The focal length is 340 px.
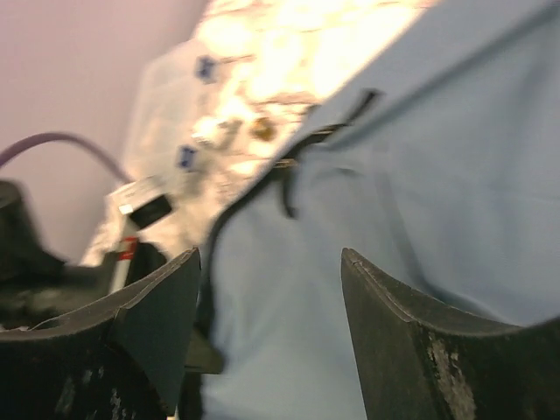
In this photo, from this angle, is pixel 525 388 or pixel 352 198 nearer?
pixel 525 388

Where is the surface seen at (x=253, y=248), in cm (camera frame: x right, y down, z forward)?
(-2.6, 3.2, 30.7)

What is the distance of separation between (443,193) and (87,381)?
0.704 feet

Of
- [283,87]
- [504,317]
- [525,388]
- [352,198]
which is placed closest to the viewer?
[525,388]

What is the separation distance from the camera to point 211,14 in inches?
20.32

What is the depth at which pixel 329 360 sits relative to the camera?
244mm

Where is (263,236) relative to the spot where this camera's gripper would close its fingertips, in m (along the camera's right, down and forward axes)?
(-0.011, 0.002, 0.157)

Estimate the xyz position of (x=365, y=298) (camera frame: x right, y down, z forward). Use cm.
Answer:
(2.5, 2.6, 10.5)

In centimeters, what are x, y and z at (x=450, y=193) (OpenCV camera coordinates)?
(10.6, -1.2, 21.7)

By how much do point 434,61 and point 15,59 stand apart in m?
0.506

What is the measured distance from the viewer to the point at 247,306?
0.959 feet

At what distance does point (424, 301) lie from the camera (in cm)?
8.7

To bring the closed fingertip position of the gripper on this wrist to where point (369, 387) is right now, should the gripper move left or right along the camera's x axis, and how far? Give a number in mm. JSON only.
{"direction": "right", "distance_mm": 32}

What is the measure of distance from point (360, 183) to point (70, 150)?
1.559ft

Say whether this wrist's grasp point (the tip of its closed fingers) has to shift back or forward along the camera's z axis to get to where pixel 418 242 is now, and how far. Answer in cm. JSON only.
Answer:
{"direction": "forward", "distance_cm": 6.9}

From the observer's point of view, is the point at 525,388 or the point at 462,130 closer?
the point at 525,388

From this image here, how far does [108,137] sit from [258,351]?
0.447 meters

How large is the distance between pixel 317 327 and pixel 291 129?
204 millimetres

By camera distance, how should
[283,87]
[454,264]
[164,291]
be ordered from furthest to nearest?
[283,87] → [454,264] → [164,291]

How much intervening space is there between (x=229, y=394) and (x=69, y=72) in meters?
0.481

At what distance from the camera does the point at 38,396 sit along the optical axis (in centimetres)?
5.6

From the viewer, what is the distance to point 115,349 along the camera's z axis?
0.075 meters

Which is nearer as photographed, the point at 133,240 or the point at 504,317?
the point at 504,317

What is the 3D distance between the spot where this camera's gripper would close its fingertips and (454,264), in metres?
0.117

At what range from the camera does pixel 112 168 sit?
22.69 inches

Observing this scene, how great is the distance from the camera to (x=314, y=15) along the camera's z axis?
0.383 meters

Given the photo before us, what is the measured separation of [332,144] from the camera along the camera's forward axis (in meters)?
0.272
